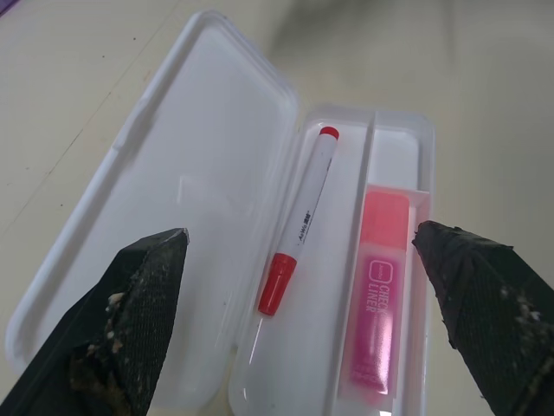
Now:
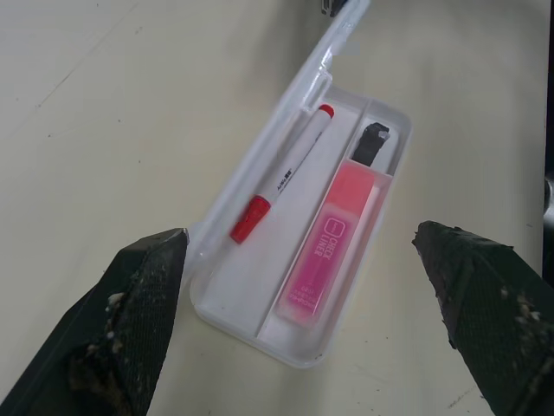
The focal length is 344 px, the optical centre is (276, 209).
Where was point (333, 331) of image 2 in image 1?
[416, 406]
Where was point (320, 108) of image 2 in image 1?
[322, 132]
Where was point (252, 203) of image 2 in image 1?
[274, 263]
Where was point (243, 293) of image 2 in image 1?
[293, 382]
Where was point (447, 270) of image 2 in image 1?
on the gripper
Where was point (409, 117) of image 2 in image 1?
[424, 118]
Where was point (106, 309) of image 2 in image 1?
on the gripper
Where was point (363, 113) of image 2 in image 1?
[372, 126]
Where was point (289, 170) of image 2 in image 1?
[307, 213]
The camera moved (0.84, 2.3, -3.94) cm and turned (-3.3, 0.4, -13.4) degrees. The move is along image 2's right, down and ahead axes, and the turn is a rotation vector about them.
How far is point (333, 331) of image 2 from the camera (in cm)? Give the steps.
In image 1: (416, 406)
Lens distortion: small
With the camera's turn undone = (416, 406) rotated by (3.3, -0.4, 13.4) degrees = (363, 406)
Parallax in y = 406 - 331 = 75 px
Pixels from centre = 406 - 209 = 197 px
Depth = (focal length × move down - pixels from centre × move ahead) / parallax = (344 × 2.3 - 197 × (-3.94)) / 75 = (791.2 - (-776.18)) / 75 = 1567.38 / 75 = 20.9 cm
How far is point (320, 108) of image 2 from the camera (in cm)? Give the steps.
In image 1: (322, 132)
Lens distortion: small
With the camera's turn undone = (322, 132) rotated by (3.3, -0.4, 13.4) degrees = (339, 124)
Parallax in x = 339 - 320 = 19 px
Pixels from centre = 339 - 276 = 63 px
Depth = (focal length × move right - pixels from centre × move ahead) / parallax = (344 × 0.84 - 63 × (-3.94)) / 19 = (288.96 - (-248.22)) / 19 = 537.18 / 19 = 28.3 cm
